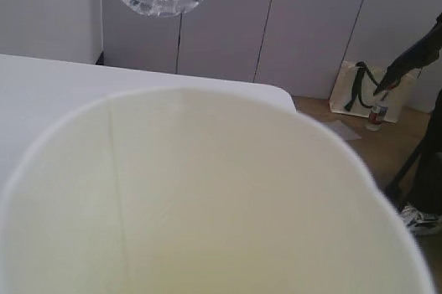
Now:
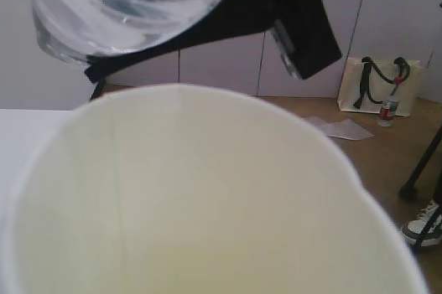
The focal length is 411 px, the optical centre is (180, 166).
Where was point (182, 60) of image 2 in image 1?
[181, 47]
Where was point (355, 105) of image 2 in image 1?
[346, 108]
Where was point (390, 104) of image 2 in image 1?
[379, 109]
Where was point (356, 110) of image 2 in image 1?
[347, 113]
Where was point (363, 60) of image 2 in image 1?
[357, 65]
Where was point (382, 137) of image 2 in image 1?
[368, 140]
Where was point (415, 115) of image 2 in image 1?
[402, 122]
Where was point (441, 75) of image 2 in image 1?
[430, 86]
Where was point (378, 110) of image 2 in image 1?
[368, 115]
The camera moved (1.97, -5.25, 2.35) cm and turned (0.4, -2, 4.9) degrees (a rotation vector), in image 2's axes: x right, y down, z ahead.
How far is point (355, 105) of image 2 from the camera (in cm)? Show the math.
Same point in image 1: (346, 108)
Lens distortion: small
Without the rotation = (346, 108) rotated by (-0.4, 2, -4.9) degrees = (357, 95)
Shift in y = 95 - 105 = -10 px
Pixels from centre = 95 - 166 = -71 px
Depth = (focal length * move down - pixels from centre * move ahead) / shift = (411 * (-5.25) - (-71) * 2.35) / (-10) = (-2157.75 - (-166.85)) / (-10) = -1990.9 / (-10) = 199.1 cm
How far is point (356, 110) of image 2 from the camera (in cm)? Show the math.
Same point in image 1: (347, 113)
Lens distortion: small
Without the rotation = (347, 113) rotated by (-0.4, 2, -4.9) degrees = (359, 100)
Shift in y = 100 - 110 = -10 px
Pixels from centre = 100 - 166 = -66 px
Depth = (focal length * move down - pixels from centre * move ahead) / shift = (411 * (-5.25) - (-66) * 2.35) / (-10) = (-2157.75 - (-155.1)) / (-10) = -2002.65 / (-10) = 200.3 cm
